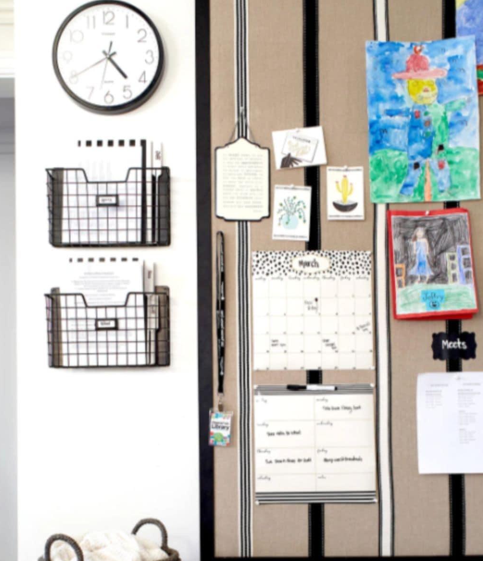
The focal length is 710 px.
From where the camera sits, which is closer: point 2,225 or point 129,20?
point 129,20

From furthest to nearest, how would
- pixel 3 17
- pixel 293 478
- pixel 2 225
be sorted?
pixel 2 225 → pixel 3 17 → pixel 293 478

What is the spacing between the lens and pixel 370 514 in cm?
180

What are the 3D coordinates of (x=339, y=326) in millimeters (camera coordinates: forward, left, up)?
(1828, -252, -118)

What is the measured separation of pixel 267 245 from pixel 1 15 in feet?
5.20

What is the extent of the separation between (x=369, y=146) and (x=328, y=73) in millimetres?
220

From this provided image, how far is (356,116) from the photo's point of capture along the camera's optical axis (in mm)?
1861

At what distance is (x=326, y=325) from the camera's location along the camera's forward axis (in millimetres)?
1827

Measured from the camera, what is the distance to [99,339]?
5.93ft

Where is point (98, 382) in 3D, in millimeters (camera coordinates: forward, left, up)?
(1837, 368, -264)

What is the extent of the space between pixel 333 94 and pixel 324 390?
0.77 meters

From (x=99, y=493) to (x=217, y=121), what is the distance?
101 centimetres

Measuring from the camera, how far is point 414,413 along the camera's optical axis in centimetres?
182

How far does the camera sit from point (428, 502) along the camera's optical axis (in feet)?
5.92

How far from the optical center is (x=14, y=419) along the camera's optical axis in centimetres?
331

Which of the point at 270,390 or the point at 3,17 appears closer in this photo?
the point at 270,390

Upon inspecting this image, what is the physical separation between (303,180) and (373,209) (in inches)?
7.7

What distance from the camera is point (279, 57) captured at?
186cm

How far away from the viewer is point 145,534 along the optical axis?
1.82 meters

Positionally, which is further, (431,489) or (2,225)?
(2,225)

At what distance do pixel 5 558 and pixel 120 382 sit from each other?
191cm

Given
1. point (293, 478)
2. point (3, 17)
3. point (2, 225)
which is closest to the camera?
point (293, 478)

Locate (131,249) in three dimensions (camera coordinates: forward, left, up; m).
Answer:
(1.85, 0.28, 0.08)
